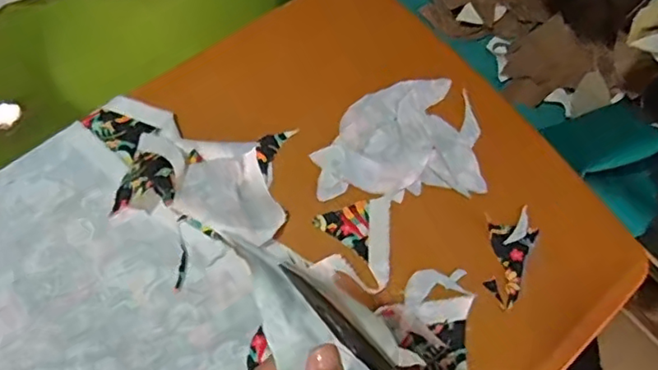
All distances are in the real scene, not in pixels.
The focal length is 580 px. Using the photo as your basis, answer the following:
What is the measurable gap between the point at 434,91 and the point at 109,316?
1.287 ft

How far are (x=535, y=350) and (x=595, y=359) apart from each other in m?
0.759

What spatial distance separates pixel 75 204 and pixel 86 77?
17.82 inches

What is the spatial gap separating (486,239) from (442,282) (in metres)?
0.062

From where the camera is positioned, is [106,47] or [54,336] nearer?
[54,336]

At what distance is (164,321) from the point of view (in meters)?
0.525

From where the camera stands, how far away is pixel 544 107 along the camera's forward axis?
73.4cm

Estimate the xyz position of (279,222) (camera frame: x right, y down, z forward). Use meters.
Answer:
(-0.047, 0.036, 0.554)

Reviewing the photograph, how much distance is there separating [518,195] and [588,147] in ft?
0.553

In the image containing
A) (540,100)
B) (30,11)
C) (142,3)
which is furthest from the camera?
(142,3)

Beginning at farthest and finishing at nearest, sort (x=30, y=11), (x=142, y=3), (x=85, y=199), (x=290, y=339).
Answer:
(x=142, y=3), (x=30, y=11), (x=85, y=199), (x=290, y=339)

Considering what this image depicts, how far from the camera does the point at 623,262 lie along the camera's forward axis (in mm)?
553

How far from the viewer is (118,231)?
0.556 m

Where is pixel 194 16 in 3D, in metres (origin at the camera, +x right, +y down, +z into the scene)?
(-0.226, -0.282, 0.975)

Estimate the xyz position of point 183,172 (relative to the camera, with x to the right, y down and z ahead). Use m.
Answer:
(-0.140, -0.012, 0.556)

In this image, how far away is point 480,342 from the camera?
0.531 metres

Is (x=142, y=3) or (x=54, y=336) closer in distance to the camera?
(x=54, y=336)

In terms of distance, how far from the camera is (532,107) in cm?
73.8

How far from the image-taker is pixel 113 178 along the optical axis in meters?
0.573

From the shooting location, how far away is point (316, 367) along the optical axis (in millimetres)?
263

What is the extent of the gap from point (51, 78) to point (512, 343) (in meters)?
0.776

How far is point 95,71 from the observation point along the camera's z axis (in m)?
0.947

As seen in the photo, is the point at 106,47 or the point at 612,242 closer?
the point at 612,242
